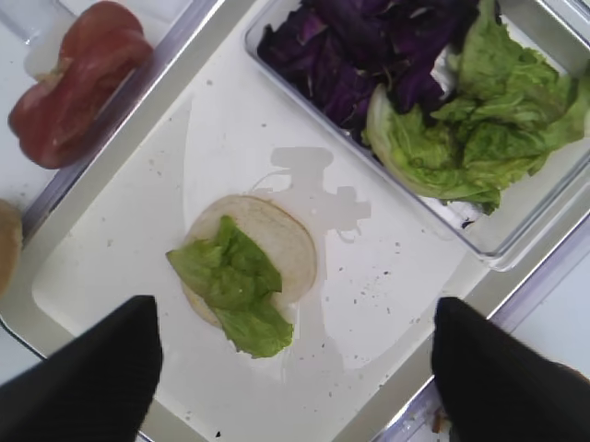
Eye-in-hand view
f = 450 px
Operator: Where in the image do you see a lettuce leaf, and how far from the camera (in mm)?
Robot: column 230, row 290, 280 millimeters
Operator: depth of pixel column 197, row 71
I need it in mm.
Robot: roughly 296 millimeters
